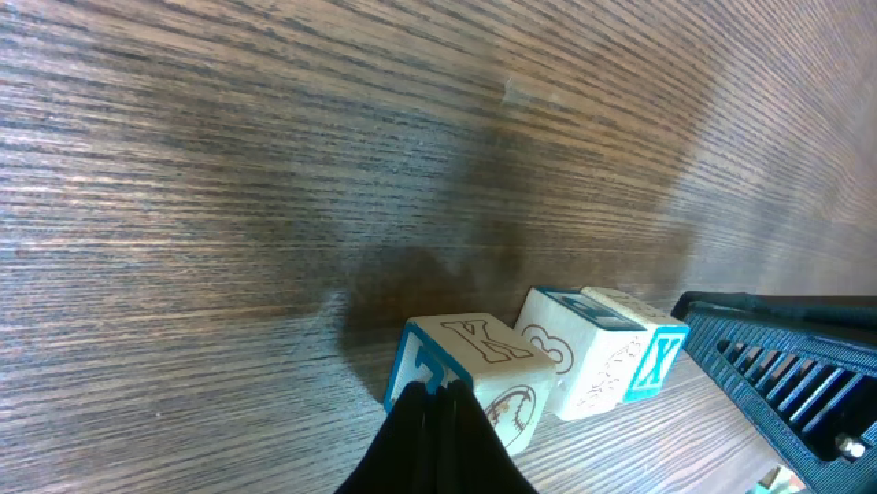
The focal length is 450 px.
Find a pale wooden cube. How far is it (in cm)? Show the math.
Pixel: (463, 347)
Edges: (399, 349), (545, 399)
Size in pixels = √((545 − 399)² + (399 − 349)²) = 154 px
Actual size ≈ 4.0 cm
Depth = focal length × actual size / size in pixels = 450 × 4.0 / 154 = 11.7 cm
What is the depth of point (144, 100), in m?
0.07
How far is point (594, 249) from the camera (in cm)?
15.9
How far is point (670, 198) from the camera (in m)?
0.18
